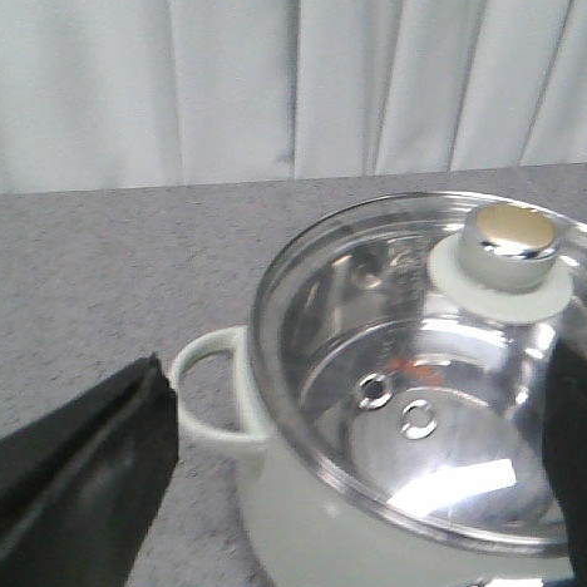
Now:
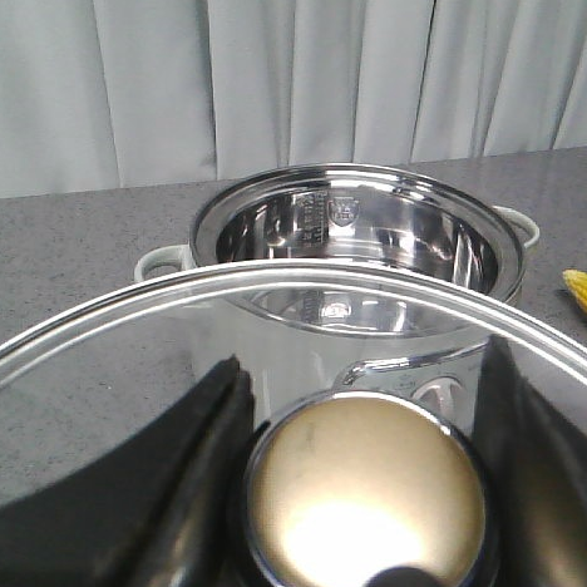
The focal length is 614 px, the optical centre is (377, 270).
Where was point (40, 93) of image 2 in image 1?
[93, 75]
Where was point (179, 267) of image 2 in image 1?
[231, 357]
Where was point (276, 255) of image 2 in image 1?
[359, 323]
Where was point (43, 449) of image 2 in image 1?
hidden
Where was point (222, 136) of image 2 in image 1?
[301, 130]
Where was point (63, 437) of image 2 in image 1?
hidden
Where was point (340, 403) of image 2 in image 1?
out of view
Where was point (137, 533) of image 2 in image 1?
on the gripper
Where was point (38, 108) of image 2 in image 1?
[90, 92]
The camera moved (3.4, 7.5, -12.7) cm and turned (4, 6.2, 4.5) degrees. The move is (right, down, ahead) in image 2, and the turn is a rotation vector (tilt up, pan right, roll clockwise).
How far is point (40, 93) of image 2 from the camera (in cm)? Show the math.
Match in image 1: (93, 75)
Lens distortion: small
Without the rotation = (93, 75) rotated by (-4, -6.2, -4.5) degrees = (0, 137)
Shift in y = 137 - 93 = 44 px
Pixels from centre = 137 - 270 = -133 px
Depth = (focal length × move down - pixels from centre × move ahead) / shift = (614 × 7.5 - (-133) × (-12.7)) / 44 = (4605 - 1689.1) / 44 = 2915.9 / 44 = 66.3 cm
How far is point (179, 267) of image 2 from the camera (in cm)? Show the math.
Match in image 1: (231, 357)
Lens distortion: small
Without the rotation = (231, 357) rotated by (-4, -6.2, -4.5) degrees = (166, 419)
Shift in y = 419 - 267 = 152 px
Pixels from centre = 419 - 270 = 149 px
Depth = (focal length × move down - pixels from centre × move ahead) / shift = (614 × 7.5 - 149 × (-12.7)) / 152 = (4605 - (-1892.3)) / 152 = 6497.3 / 152 = 42.7 cm
